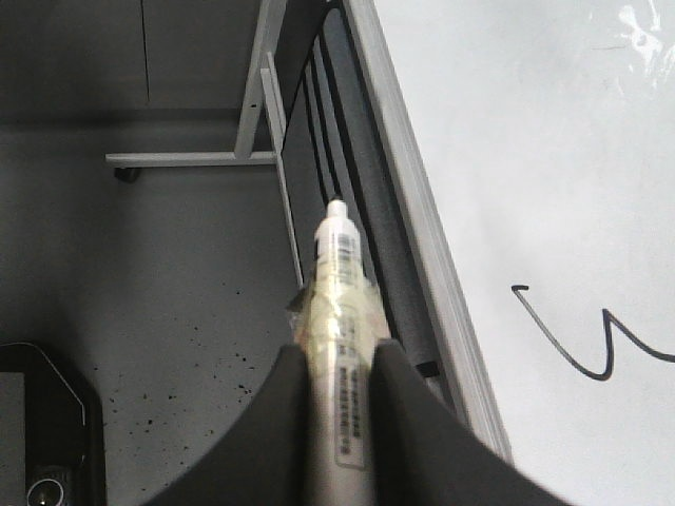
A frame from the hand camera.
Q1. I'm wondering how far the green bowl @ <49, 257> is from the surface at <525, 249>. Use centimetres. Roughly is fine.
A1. Green bowl not visible.

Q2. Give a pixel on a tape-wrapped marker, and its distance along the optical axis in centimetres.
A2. <340, 296>, 13 cm

